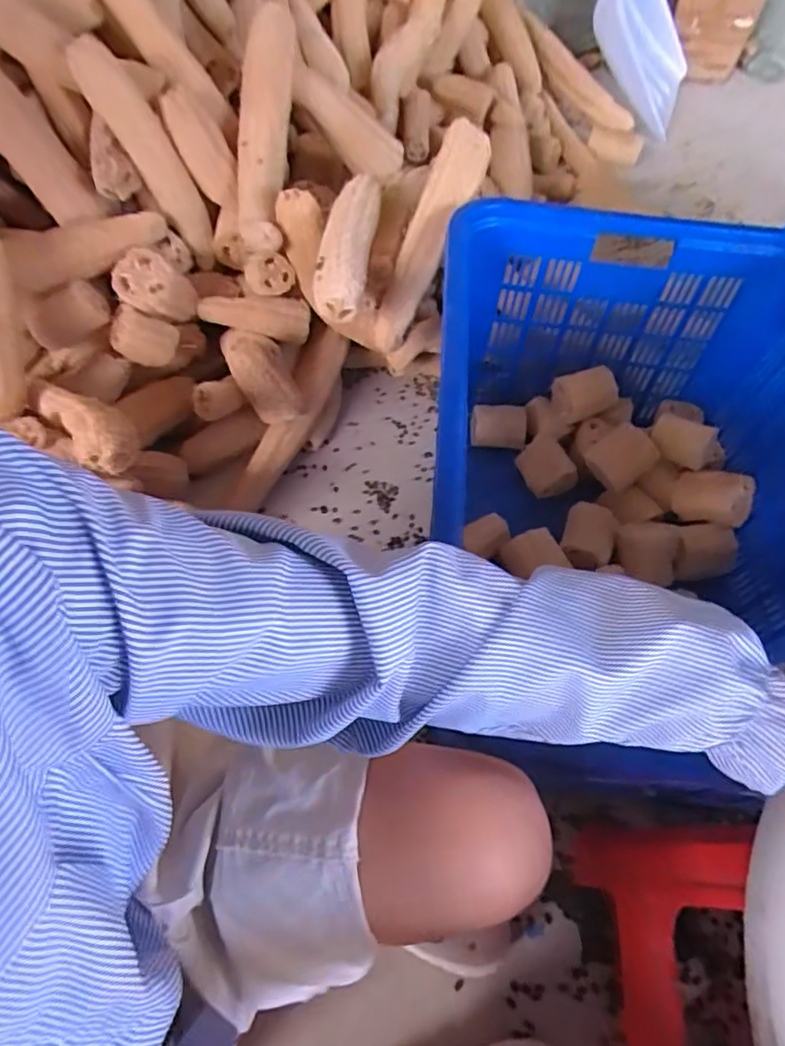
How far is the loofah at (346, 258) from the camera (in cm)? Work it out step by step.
Opposite edges: (359, 174), (332, 324)
Physical span ≈ 22.6 cm
Span in pixels = sqrt((359 - 332)^2 + (324 - 174)^2) = 152 px
Focal length ≈ 610 px
Depth = focal length * physical span / span in pixels = 610 * 22.6 / 152 = 90.7 cm
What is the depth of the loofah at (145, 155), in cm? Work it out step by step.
Opposite edges: (70, 42), (214, 254)
Physical span ≈ 40.5 cm
Span in pixels = sqrt((214 - 70)^2 + (254 - 42)^2) = 256 px
Depth = focal length * physical span / span in pixels = 610 * 40.5 / 256 = 96.5 cm
